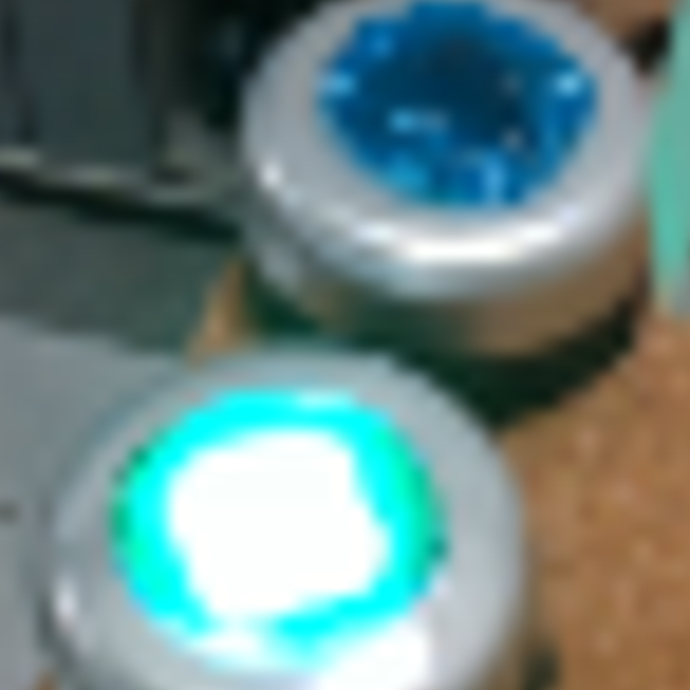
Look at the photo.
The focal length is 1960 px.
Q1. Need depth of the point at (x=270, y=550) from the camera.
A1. 0.262 m

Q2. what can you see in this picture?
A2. there are two round metal-rimmed buttons, one glowing and one dark blue, by a brown surface, with some dark and grey shapes on the left and a green strip at the right edge.

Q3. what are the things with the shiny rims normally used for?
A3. pressing to switch something on or off

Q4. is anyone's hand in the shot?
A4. no, there's no hand in view.

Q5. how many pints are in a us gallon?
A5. there are 8 pints in a us gallon.

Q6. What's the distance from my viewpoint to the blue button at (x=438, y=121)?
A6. 0.304 m

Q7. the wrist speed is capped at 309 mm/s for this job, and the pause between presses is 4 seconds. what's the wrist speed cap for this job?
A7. the wrist speed is capped at 309 mm/s.

